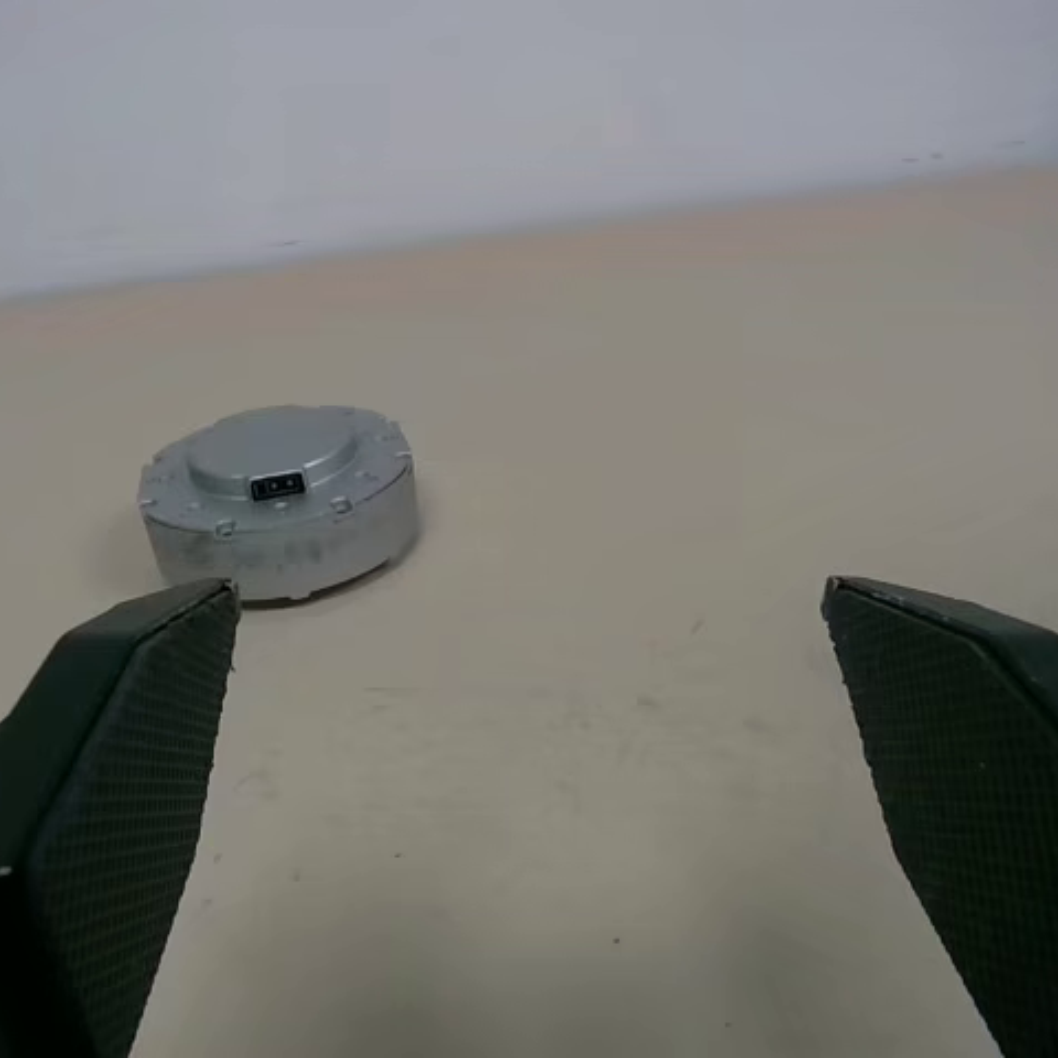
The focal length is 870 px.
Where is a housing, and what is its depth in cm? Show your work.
Location: (285, 532)
Edge pixels: (141, 518), (415, 489)
Apparent span = √((415 - 141)² + (518 - 489)²) = 276 px
Physical span ≈ 7.8 cm
Depth = focal length × physical span / apparent span = 870 × 7.8 / 276 = 24.6 cm
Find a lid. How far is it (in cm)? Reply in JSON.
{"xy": [276, 450], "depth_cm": 25.4}
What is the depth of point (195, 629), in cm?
8.7
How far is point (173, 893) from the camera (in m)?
0.080
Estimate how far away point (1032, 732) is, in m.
0.066
